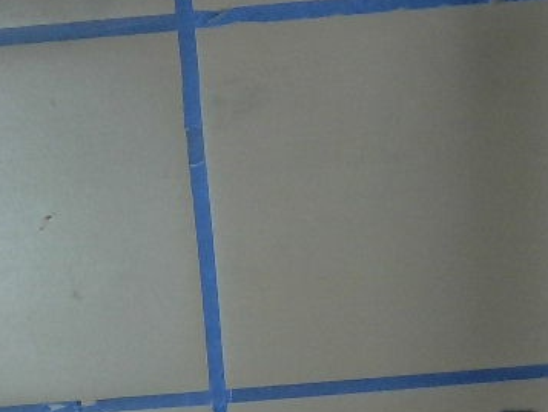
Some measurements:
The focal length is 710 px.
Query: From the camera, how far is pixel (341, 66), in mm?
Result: 414 millimeters
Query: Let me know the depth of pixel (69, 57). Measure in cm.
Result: 40.1 centimeters
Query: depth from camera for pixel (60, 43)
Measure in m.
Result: 0.398 meters
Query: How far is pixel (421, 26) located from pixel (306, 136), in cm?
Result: 9.0 centimeters
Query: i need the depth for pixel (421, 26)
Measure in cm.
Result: 41.2 centimeters
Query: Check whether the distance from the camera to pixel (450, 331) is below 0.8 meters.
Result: yes
